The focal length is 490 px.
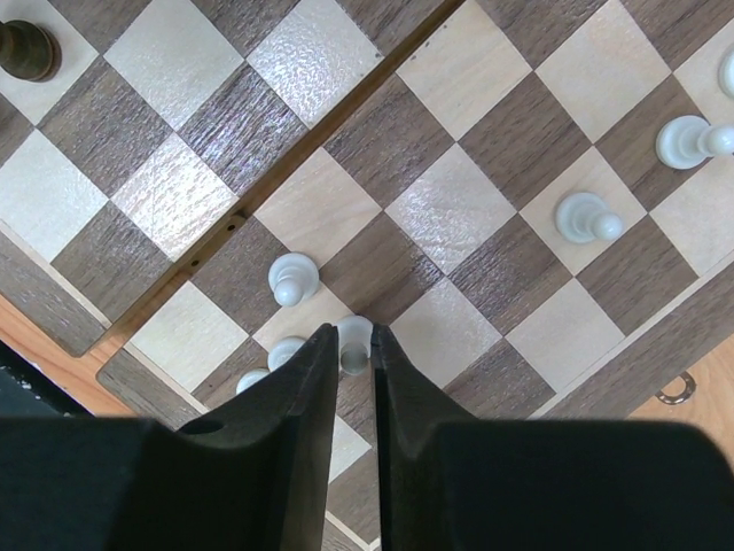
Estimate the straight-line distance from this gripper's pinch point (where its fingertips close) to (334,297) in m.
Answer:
0.019

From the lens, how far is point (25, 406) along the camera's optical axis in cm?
20.3

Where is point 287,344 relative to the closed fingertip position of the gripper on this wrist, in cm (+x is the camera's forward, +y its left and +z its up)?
(1.4, 2.2, -0.4)

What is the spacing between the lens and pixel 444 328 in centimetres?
16.5

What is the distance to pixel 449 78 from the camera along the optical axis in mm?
145

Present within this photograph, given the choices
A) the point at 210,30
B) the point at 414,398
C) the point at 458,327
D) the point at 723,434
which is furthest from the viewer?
the point at 723,434

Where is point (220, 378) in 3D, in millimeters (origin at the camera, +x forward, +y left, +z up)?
(169, 50, -35)

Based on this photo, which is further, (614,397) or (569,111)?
(614,397)

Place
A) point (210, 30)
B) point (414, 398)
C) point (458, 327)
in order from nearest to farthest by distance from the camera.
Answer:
point (414, 398) < point (210, 30) < point (458, 327)

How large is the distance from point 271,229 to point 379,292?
4.0 cm

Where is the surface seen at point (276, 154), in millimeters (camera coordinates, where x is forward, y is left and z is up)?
(152, 28, 37)

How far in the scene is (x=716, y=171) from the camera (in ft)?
0.500

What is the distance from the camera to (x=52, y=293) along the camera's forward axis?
0.163 meters

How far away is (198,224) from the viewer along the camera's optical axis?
157 millimetres

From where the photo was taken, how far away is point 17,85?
14.8 centimetres

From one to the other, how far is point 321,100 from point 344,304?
0.064m

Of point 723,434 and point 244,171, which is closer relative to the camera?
point 244,171

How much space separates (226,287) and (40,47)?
85 millimetres

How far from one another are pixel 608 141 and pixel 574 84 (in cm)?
2.1

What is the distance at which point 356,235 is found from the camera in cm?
15.7

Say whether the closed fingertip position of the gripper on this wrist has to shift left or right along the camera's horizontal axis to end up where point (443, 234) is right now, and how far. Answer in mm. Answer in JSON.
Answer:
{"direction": "right", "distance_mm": 28}

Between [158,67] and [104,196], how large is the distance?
4.3 centimetres

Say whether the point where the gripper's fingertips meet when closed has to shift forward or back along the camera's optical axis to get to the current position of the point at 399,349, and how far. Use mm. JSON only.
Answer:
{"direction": "back", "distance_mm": 30}

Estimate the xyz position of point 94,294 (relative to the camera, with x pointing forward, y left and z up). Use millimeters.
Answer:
(163, 90, -6)

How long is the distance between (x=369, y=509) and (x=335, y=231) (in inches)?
4.14

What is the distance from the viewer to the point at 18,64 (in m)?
0.135

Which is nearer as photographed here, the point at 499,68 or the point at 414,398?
the point at 414,398
